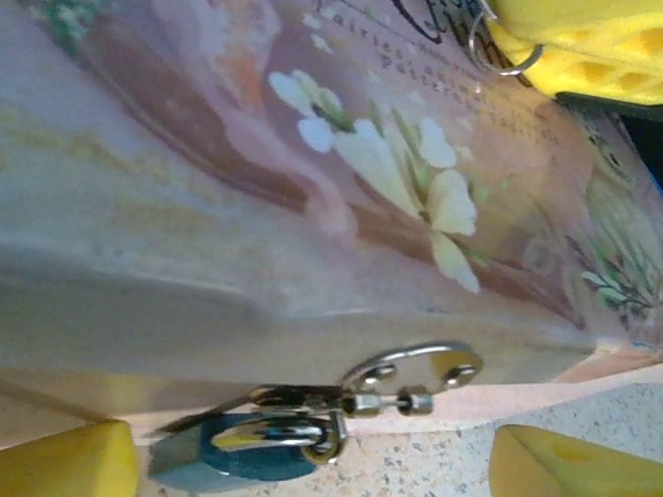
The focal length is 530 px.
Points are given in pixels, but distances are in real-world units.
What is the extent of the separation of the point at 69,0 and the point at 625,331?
98mm

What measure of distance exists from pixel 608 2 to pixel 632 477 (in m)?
0.081

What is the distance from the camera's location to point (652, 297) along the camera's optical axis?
11.5 centimetres

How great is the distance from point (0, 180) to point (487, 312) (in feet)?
0.186

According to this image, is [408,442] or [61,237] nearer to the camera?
[61,237]

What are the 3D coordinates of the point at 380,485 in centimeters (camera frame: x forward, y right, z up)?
(15.4, 1.4, -7.0)

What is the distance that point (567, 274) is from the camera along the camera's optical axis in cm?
9.2

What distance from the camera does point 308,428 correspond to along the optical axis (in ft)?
0.254

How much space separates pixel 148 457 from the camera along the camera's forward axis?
0.372 feet

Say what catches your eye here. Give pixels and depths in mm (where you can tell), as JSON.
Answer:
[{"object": "metal hasp", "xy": [414, 370], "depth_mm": 66}, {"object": "pink tin", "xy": [143, 137], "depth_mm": 47}, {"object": "tiny blue padlock", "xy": [235, 451], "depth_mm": 88}, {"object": "small key ring", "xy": [509, 49]}]

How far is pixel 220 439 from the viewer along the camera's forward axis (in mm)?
85

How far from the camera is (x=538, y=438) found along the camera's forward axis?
83 millimetres

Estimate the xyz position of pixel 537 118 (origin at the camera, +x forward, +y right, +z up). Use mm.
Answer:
(122, 46, 29)

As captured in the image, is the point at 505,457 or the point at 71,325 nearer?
the point at 71,325

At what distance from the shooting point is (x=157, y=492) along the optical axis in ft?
0.371

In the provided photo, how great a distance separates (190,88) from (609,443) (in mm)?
269

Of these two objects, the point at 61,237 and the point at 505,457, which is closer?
the point at 61,237

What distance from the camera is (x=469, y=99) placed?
10.1cm
